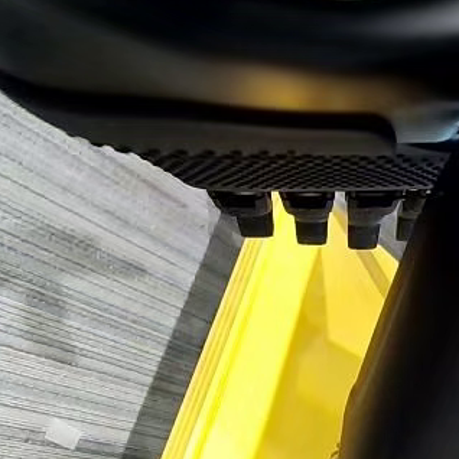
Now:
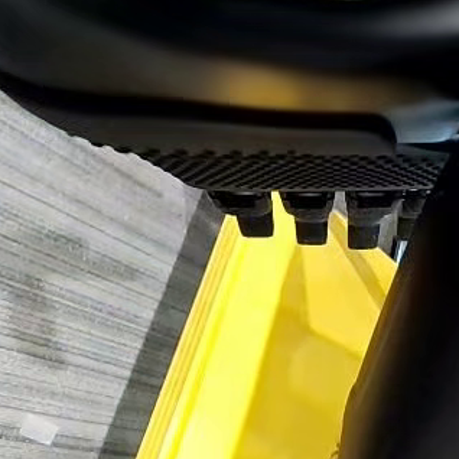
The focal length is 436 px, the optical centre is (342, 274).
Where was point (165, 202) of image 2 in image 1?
[189, 213]
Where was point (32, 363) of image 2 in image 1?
[58, 368]
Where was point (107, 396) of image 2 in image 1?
[129, 402]
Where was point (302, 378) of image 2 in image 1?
[320, 390]
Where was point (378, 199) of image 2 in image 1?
on the gripper
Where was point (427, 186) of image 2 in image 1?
on the gripper
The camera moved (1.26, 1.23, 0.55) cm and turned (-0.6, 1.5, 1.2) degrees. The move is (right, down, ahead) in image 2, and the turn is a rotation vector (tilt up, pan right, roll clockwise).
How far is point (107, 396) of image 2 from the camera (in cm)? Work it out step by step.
In image 1: (129, 402)
Lens distortion: small
With the camera's turn undone = (129, 402) rotated by (0.6, -1.5, -1.2) degrees = (118, 403)
Parallax in x = 118 - 107 = 11 px
Pixels from centre = 118 - 342 = -224 px
Depth = (focal length * move right - pixels from centre * move ahead) / parallax = (436 * 1.26 - (-224) * 0.55) / 11 = (549.36 - (-123.2)) / 11 = 672.56 / 11 = 61.1 cm
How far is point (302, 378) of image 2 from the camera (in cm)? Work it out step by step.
In image 1: (320, 390)
Lens distortion: small
With the camera's turn undone = (320, 390) rotated by (0.6, -1.5, -1.2) degrees = (311, 386)
Parallax in x = 311 - 302 = 9 px, too small to triangulate
Depth: about 61.9 cm
